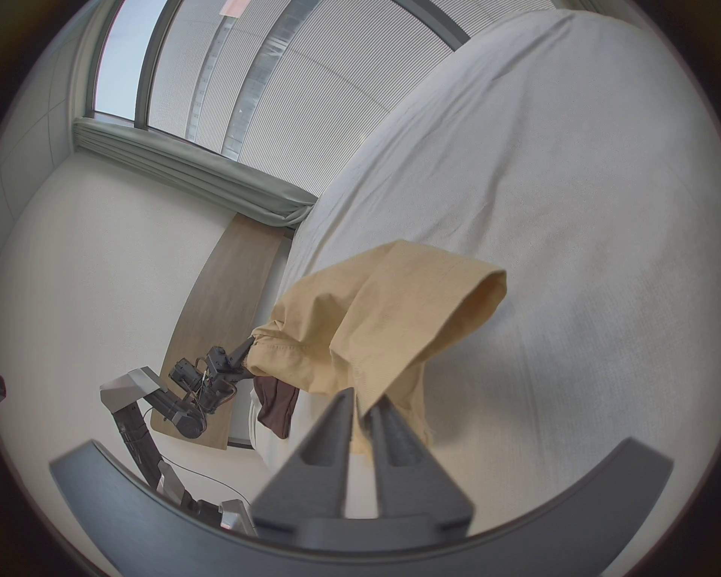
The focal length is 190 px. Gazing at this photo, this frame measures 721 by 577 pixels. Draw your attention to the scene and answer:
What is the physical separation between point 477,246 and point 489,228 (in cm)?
2.5

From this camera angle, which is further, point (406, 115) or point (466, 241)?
point (406, 115)

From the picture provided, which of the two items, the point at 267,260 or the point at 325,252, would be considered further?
the point at 267,260

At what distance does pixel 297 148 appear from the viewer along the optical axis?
1.037 metres

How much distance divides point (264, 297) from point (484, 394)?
123.8 cm

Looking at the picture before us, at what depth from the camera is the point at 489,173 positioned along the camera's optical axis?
0.201m

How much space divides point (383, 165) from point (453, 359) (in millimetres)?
545

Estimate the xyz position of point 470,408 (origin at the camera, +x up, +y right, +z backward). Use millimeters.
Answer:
(-106, 98, -142)

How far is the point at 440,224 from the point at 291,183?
1273 mm

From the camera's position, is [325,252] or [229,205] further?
[229,205]

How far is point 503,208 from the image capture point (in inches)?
6.88

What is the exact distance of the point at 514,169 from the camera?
0.170 metres

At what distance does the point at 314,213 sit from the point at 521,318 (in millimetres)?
1159

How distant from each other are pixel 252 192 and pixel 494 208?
139.7 cm

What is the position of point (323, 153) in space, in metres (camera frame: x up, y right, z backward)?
(0.862, -0.233, -1.078)

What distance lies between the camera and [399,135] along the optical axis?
50.6cm

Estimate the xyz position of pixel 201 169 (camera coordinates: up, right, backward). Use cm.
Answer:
(78.0, -103.2, -92.3)

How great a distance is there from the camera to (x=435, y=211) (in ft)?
0.875

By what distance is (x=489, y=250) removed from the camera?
0.179 m

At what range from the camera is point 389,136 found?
59.4cm

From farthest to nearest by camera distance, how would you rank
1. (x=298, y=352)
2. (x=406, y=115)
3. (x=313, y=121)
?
(x=313, y=121) → (x=406, y=115) → (x=298, y=352)

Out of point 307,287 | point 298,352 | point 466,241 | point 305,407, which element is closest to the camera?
point 466,241

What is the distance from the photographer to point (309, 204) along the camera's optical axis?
1291mm
